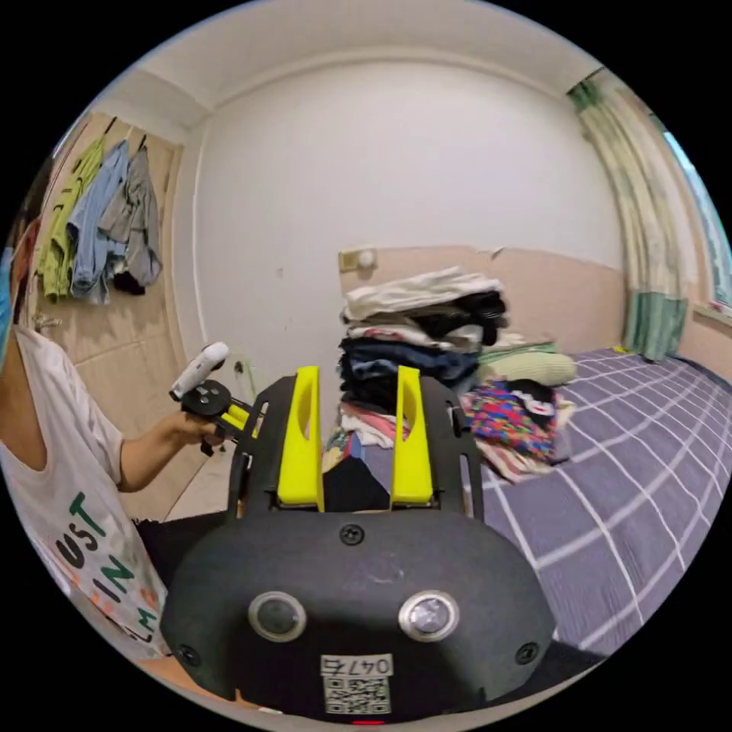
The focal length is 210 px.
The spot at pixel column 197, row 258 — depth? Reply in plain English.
I'd estimate 117.0 cm.
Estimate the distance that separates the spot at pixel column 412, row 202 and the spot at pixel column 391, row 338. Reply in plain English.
Roughly 97.2 cm in a straight line.
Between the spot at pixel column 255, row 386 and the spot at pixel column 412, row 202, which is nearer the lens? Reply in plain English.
The spot at pixel column 412, row 202, it seems.
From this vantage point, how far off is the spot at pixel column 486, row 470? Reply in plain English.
44.3 cm, roughly.
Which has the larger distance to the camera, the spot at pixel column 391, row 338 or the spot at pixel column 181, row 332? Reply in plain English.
That would be the spot at pixel column 181, row 332.
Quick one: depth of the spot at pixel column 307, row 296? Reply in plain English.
It's roughly 123.0 cm from the lens.
